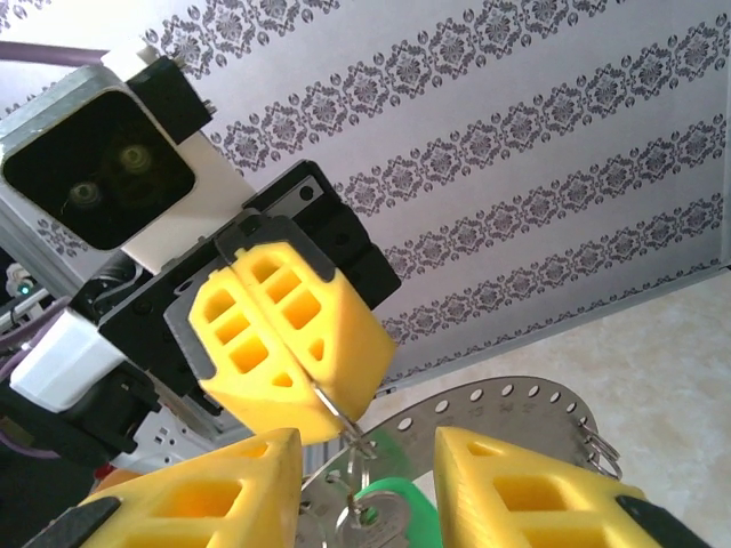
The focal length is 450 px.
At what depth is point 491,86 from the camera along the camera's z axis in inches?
23.34

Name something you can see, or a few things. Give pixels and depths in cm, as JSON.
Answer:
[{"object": "key", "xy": [386, 510], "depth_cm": 10.5}]

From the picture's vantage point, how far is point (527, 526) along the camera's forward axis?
0.058 metres

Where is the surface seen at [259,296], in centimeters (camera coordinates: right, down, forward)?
(-3.2, 0.5, 13.4)

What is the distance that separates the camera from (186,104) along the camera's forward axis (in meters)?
0.144

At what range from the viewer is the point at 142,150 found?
0.447ft

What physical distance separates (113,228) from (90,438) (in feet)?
1.205

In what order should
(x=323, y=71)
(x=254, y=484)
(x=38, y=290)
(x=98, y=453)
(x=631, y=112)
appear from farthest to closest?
(x=38, y=290) → (x=631, y=112) → (x=323, y=71) → (x=98, y=453) → (x=254, y=484)

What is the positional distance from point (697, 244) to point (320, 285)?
85.9 cm

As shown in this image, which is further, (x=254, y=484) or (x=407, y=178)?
(x=407, y=178)

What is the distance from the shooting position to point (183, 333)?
13.6 cm

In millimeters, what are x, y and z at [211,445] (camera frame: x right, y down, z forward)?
(-177, 192, 515)

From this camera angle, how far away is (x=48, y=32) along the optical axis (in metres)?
0.521

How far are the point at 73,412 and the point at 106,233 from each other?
35.1 cm

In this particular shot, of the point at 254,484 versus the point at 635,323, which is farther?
the point at 635,323

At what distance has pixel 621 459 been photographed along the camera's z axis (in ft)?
1.839

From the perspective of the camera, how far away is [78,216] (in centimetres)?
13.6

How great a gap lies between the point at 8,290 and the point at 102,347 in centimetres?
70.6
